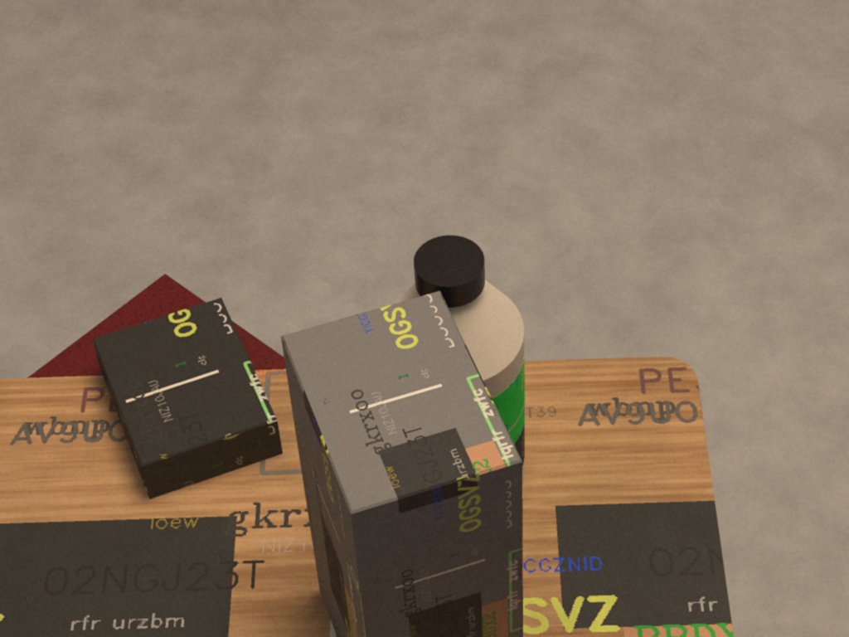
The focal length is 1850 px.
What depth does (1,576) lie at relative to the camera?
85.8 centimetres

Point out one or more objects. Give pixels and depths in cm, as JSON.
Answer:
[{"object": "box", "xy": [187, 397], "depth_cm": 89.0}]

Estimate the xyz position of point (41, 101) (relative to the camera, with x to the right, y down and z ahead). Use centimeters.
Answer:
(-45.1, -25.5, 217.2)

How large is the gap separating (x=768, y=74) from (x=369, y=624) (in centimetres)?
155.2

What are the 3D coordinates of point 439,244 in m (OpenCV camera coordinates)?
(0.006, -0.032, 0.783)

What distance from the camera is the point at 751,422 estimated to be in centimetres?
181.0

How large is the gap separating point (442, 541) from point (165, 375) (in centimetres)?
25.7

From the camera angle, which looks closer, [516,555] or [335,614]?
[516,555]

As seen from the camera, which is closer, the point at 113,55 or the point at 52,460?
the point at 52,460

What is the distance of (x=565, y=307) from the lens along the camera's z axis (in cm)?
192.1

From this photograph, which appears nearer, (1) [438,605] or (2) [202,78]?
(1) [438,605]

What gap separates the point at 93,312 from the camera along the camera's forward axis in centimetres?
194.5

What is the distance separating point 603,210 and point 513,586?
1.316m

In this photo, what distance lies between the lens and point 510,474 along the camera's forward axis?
2.201 feet

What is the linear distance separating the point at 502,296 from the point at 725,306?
1140mm

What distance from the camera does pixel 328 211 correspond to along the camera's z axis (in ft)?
6.661

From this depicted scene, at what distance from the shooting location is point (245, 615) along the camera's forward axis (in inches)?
33.00

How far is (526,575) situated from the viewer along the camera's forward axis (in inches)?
33.32
